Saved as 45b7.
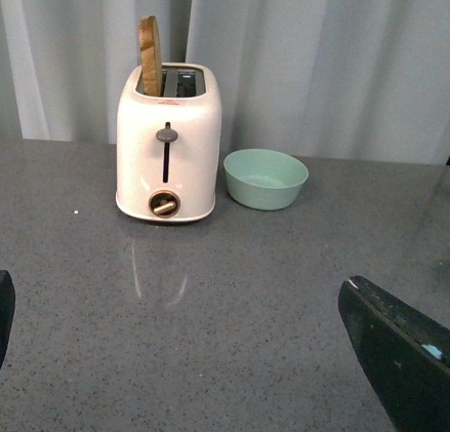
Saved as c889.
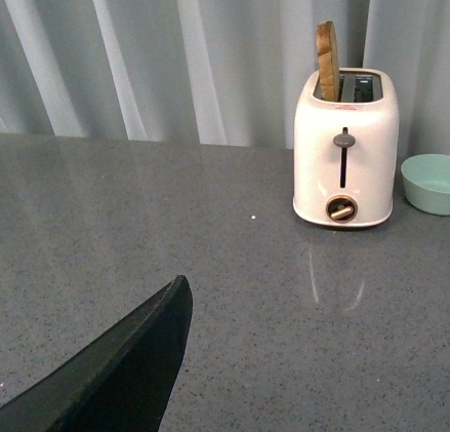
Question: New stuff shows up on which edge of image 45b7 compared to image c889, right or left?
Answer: right

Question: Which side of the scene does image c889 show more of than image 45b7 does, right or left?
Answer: left

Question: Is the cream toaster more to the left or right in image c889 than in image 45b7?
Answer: right

